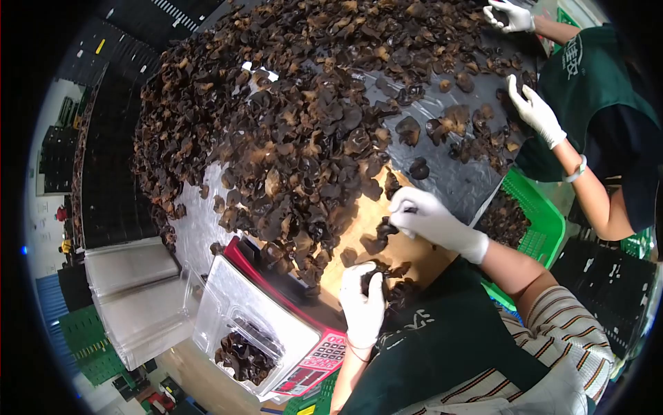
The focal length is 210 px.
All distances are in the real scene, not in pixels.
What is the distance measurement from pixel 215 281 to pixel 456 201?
0.438 m

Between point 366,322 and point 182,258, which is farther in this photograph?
point 182,258

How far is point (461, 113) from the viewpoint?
30.8 centimetres

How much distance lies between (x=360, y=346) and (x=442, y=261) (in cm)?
20.3

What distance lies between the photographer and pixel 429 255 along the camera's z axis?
35.4cm

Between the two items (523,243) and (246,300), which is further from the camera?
(523,243)

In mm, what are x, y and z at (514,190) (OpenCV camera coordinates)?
(627, -89, 638)

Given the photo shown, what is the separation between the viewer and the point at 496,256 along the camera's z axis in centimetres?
25.3

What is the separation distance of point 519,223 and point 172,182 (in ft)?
3.826

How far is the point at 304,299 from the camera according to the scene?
38.1cm

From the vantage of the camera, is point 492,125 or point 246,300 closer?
point 246,300

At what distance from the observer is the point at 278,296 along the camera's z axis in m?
0.302

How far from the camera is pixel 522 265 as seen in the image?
0.785 feet

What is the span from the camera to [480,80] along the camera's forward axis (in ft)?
1.039

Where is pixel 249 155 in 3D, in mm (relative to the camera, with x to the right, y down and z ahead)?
(-168, -95, 311)

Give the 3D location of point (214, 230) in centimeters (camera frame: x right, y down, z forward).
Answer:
(-30.8, 3.8, 40.3)

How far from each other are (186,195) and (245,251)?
23.4 cm

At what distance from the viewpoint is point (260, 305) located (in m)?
0.287

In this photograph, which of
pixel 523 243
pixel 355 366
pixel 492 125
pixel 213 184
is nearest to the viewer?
pixel 355 366

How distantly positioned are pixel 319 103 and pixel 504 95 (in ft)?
1.204

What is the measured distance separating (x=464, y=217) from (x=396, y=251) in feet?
0.454

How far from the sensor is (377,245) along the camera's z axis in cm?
34.6

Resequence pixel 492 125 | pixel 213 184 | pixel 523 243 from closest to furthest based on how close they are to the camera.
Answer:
pixel 492 125, pixel 213 184, pixel 523 243
